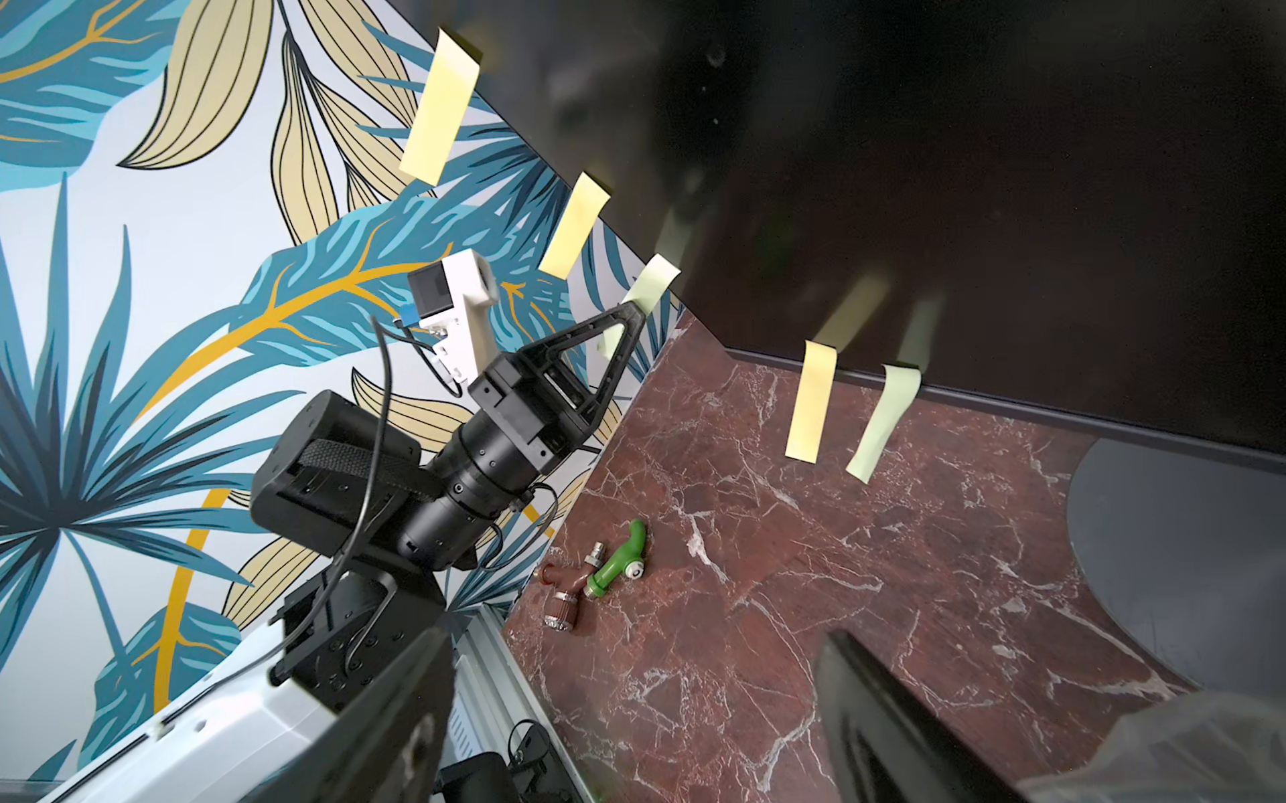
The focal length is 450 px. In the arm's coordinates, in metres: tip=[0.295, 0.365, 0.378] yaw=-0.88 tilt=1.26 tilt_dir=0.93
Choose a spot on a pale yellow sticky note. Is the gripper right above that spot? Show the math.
Pale yellow sticky note: at (453, 73)
Going straight down, the gripper lands at: (946, 769)
Gap right in the image ≈ -0.046 m
Gap up in the image ≈ 0.219 m
Image right, in the arm's axes = (cos(yaw), sin(yaw)) = (cos(-0.88), sin(-0.88)) = (0.637, -0.771)
Image up, in the arm's axes = (-sin(yaw), cos(yaw)) = (0.771, 0.637)
Move = gap right * image right + gap up * image up = -0.046 * (0.637, -0.771) + 0.219 * (0.771, 0.637) = (0.140, 0.175) m
New position = tip + move = (0.295, 0.365) + (0.140, 0.175) = (0.435, 0.540) m
Distance to move = sqrt(0.140^2 + 0.175^2) = 0.224 m
Lined up (within 0.02 m)? 0.224 >= 0.02, so no
